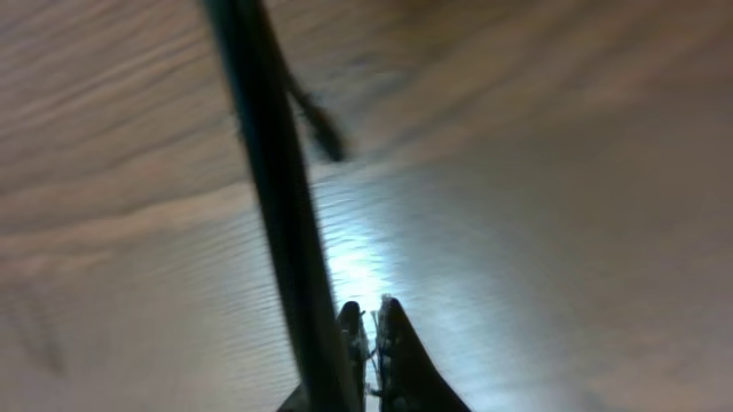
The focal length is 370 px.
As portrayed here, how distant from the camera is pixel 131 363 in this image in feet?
0.82

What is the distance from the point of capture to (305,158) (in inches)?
7.33

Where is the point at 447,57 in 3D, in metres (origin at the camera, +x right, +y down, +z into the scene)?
(0.037, -0.065, 0.165)

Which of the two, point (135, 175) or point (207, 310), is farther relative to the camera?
point (207, 310)

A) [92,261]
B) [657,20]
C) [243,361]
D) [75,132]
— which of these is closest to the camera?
[657,20]

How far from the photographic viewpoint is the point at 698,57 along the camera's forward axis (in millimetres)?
159

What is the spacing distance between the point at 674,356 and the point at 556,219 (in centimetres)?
12.5

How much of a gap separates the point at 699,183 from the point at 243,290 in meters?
0.25

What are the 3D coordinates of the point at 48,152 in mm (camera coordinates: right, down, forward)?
(-165, -27, 193)

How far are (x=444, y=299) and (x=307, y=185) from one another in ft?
0.34

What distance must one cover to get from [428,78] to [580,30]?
0.217 ft

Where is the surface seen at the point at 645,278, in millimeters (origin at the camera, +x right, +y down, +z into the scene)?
(155, 41, 203)

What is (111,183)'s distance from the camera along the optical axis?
0.20m

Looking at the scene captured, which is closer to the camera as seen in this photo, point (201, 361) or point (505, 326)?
point (505, 326)

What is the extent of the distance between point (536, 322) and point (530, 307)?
0.01 meters

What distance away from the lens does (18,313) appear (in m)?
0.24

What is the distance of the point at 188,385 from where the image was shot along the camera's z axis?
25.5 cm

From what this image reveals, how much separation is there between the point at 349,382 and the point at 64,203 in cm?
21.9

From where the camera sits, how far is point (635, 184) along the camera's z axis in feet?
0.60

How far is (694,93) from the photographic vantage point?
0.540ft

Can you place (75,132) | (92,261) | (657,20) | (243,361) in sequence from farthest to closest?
(243,361) > (92,261) > (75,132) > (657,20)

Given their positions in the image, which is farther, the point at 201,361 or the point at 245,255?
the point at 201,361

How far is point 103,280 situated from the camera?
223 millimetres
